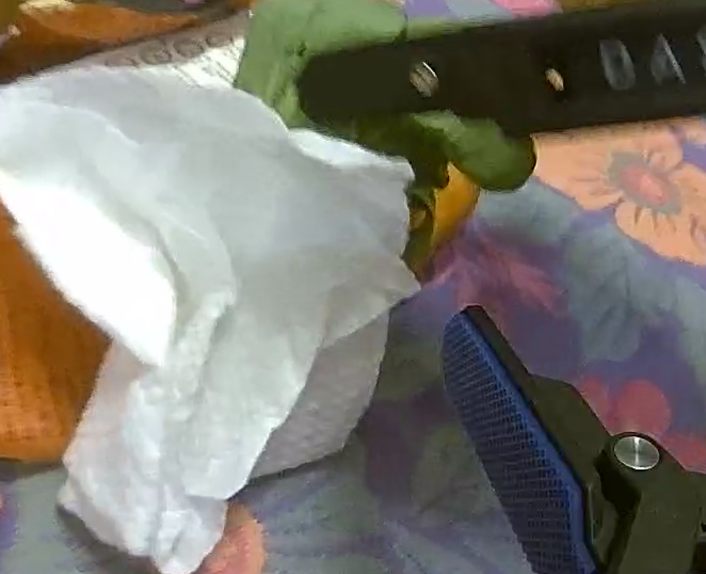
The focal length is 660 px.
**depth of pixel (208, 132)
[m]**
0.132 m, roughly.

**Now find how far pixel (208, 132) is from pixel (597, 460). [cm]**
About 9.8 cm apart.

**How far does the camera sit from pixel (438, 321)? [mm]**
Close to 216 mm.

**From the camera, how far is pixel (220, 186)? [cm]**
Somewhere near 13.2 cm.

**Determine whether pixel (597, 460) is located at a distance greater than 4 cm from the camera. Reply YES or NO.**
YES

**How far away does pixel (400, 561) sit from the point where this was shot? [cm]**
It's 16.2 cm away.

